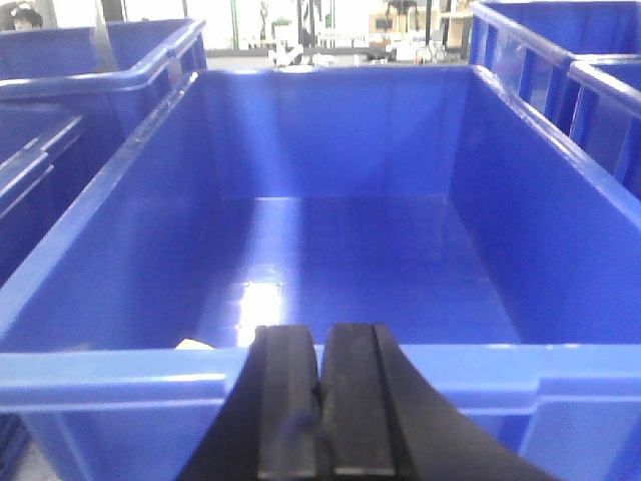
How far away from the viewer does the spot at pixel 269,133 sit?
Answer:
Approximately 62.3 centimeters.
How far away from the viewer does the spot at pixel 41,178 sit?
Answer:
Approximately 38.7 centimeters.
How far away from the viewer does the spot at pixel 357,134 sit?
Answer:
Approximately 62.6 centimeters.
How far away from the viewer does the spot at pixel 555,254 sit?
Answer:
Approximately 38.2 centimeters.
How far away from the viewer does the spot at pixel 496,271 sit?
Answer:
Approximately 49.5 centimeters.
How far away from the viewer does the spot at pixel 606,457 sit?
Answer:
Approximately 23.0 centimeters.
Give the depth of the spot at pixel 577,216 relative to the camera.
Answer:
Approximately 35.2 centimeters.
